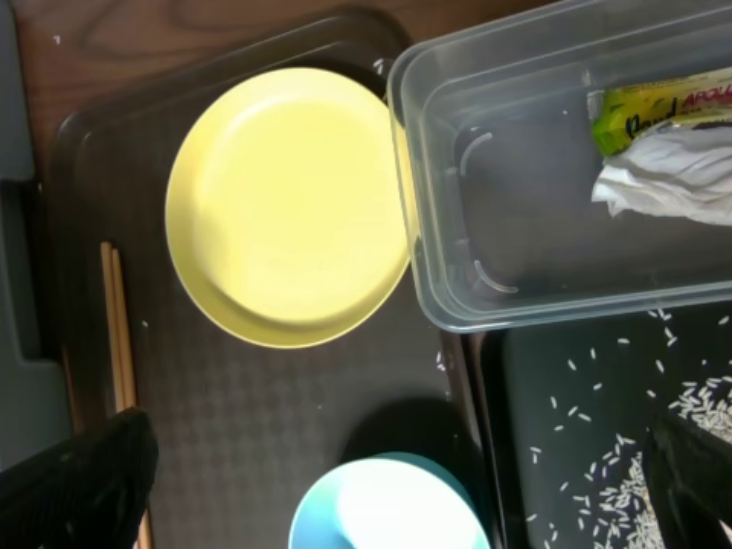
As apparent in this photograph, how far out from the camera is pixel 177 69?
386 mm

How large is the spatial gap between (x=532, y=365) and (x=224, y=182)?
9.79 inches

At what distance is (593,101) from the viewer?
27.8cm

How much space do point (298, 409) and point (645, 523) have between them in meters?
0.226

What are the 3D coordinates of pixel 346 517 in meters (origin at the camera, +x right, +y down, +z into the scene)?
(-0.012, 0.154, 0.314)

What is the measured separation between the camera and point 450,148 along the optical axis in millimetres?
310

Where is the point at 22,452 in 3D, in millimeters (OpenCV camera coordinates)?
(-250, 130, 373)

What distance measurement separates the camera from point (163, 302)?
383mm

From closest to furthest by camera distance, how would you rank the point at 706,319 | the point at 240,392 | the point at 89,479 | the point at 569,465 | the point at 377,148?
the point at 89,479
the point at 706,319
the point at 569,465
the point at 377,148
the point at 240,392

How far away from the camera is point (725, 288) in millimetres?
206

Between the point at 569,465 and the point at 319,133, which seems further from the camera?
the point at 319,133

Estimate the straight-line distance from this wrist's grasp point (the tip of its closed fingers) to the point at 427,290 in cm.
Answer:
12.7

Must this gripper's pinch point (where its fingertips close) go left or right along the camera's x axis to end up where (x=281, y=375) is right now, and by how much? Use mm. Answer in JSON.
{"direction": "left", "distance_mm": 64}

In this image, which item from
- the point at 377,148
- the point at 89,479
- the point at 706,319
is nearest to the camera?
the point at 89,479

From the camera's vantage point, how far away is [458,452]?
311mm

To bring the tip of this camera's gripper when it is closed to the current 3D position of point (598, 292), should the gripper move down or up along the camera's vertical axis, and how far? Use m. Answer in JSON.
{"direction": "up", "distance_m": 0.024}

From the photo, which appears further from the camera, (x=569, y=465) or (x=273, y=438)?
(x=273, y=438)

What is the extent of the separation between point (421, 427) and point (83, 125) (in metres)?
0.358

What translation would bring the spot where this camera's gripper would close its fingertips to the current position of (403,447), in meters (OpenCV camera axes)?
(0.020, 0.079, 0.228)

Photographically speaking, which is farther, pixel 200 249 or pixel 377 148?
pixel 200 249

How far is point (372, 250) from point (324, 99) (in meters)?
0.110

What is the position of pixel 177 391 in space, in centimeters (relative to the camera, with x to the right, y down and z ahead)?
(-14.0, 8.7, 37.8)

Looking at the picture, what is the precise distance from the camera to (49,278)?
418 mm

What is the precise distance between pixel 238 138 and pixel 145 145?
84mm

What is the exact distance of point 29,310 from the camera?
0.406 m

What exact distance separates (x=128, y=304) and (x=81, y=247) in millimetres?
65

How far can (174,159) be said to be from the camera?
0.384 metres
